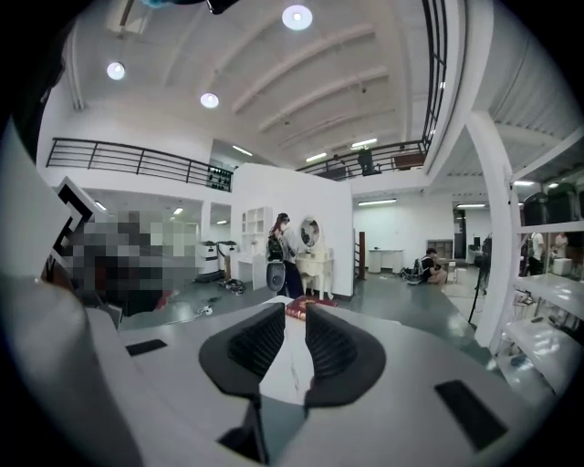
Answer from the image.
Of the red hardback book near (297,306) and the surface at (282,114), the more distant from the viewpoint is the surface at (282,114).
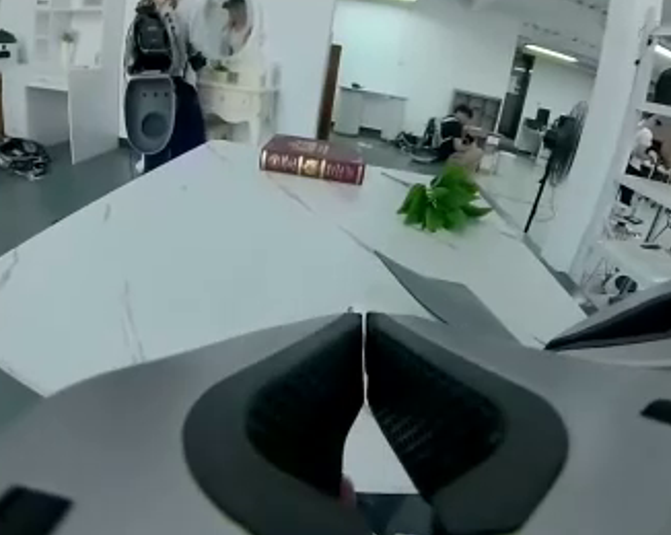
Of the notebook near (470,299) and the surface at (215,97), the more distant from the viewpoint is the surface at (215,97).
